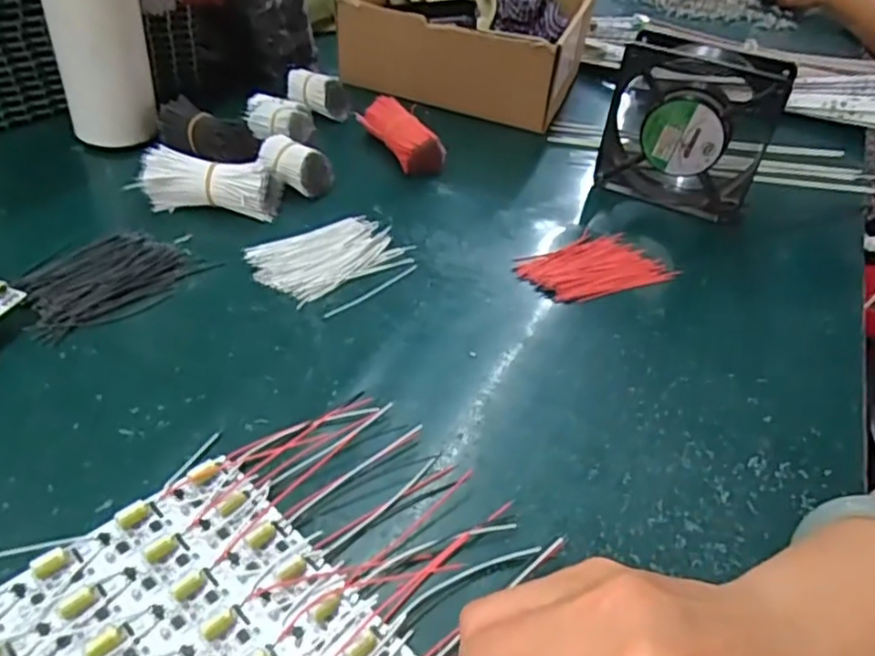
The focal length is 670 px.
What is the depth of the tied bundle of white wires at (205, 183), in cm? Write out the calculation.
Edges: (127, 186), (276, 214)
True size ~ 11.0 cm
Size in pixels = sqrt((276 - 127)**2 + (214 - 186)**2) = 152 px
Distance from the camera = focal length * true size / size in pixels = 670 * 11.0 / 152 = 48.5 cm
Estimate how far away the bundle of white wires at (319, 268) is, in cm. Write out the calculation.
Edges: (270, 288), (412, 245)
True size ~ 10.1 cm
Size in pixels = sqrt((412 - 270)**2 + (288 - 245)**2) = 148 px
Distance from the camera = focal length * true size / size in pixels = 670 * 10.1 / 148 = 45.7 cm
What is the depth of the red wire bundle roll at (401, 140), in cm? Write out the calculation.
Edges: (374, 99), (438, 173)
True size ~ 8.3 cm
Size in pixels = sqrt((438 - 374)**2 + (173 - 99)**2) = 98 px
Distance from the camera = focal length * true size / size in pixels = 670 * 8.3 / 98 = 56.7 cm
